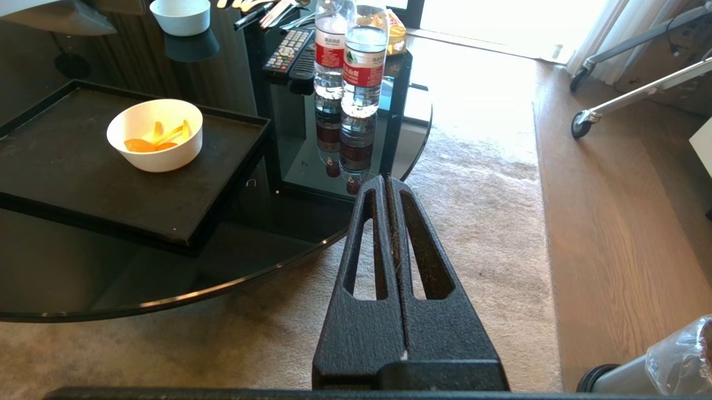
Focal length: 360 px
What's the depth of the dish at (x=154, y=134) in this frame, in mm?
528 millimeters
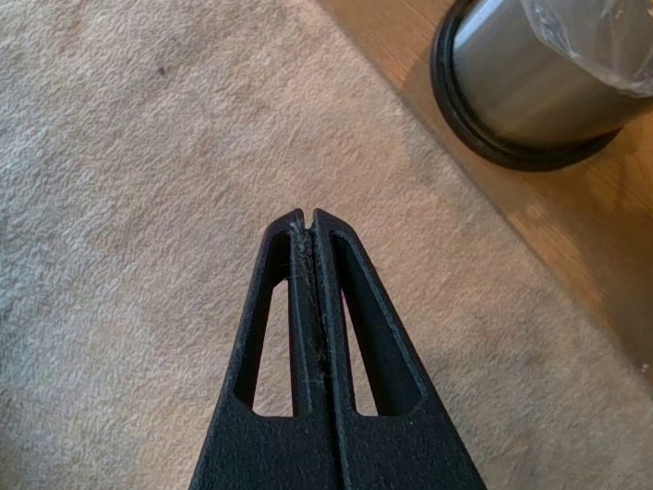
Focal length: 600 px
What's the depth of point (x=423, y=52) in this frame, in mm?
713 millimeters
